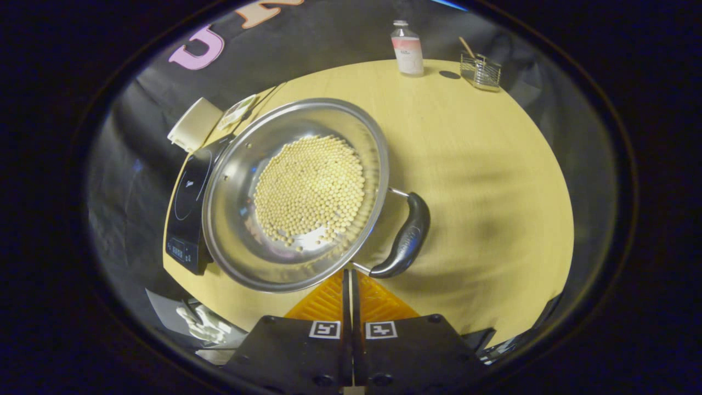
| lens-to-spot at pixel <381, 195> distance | 13.8 centimetres |
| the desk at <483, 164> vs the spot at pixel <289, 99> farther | the spot at pixel <289, 99> |
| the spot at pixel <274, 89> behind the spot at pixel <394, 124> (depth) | 19.5 centimetres |
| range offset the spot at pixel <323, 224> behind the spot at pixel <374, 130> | 5.6 centimetres |
